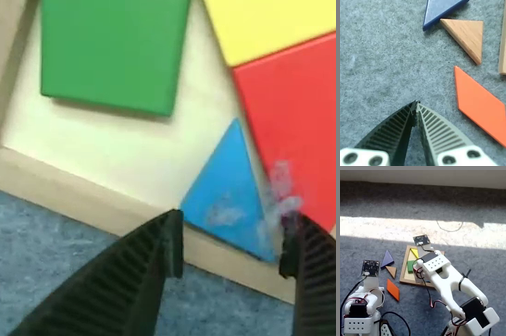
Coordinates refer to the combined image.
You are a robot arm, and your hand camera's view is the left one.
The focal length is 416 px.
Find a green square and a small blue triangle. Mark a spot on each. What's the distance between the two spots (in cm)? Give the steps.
Green square: at (114, 34), depth ≈ 10.4 cm
Small blue triangle: at (223, 195), depth ≈ 12.4 cm
Difference in the image plane ≈ 5.1 cm
Depth difference = 12.4 - 10.4 = 2.0 cm
Total distance = √(difference in the image plane² + depth difference²) = √(5.1² + 2.0²) = 5.5 cm
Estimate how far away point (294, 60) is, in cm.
10.6
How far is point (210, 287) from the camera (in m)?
0.144
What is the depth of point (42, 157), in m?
0.125
